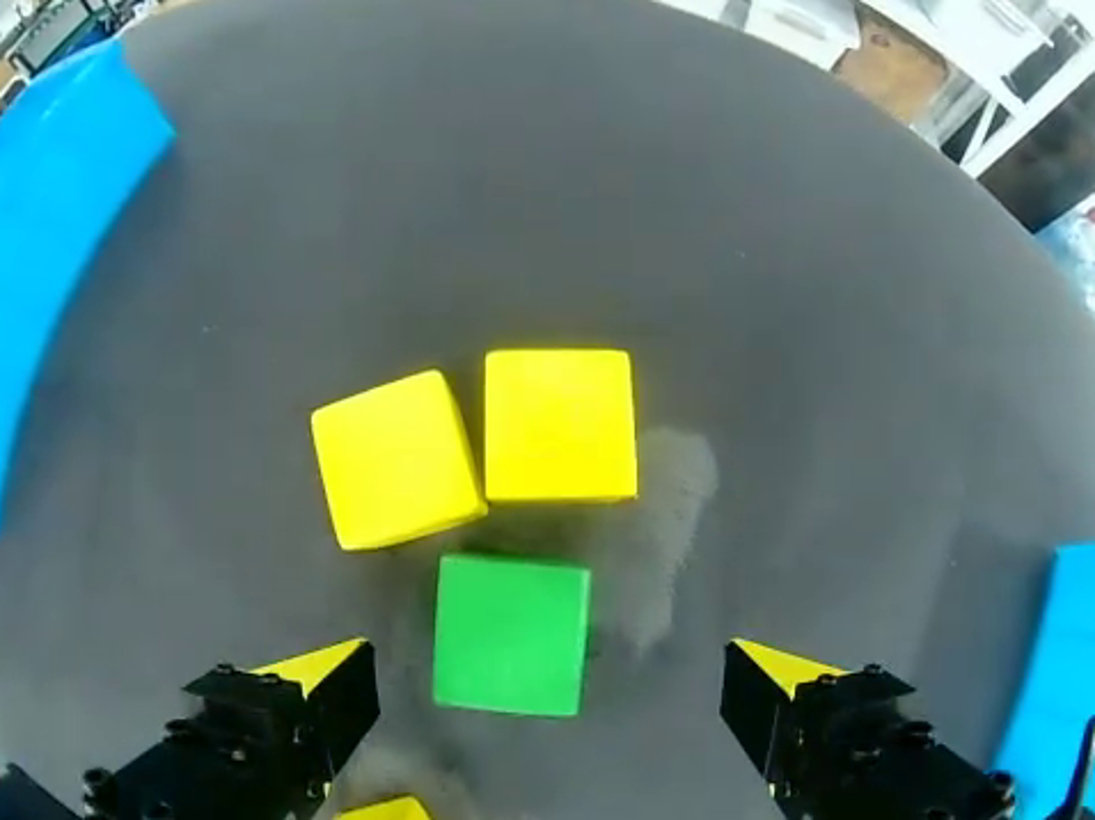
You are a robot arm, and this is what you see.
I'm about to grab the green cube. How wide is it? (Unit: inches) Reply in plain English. Something like 1 inch.
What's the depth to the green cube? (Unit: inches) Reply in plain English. Somewhere near 3 inches.
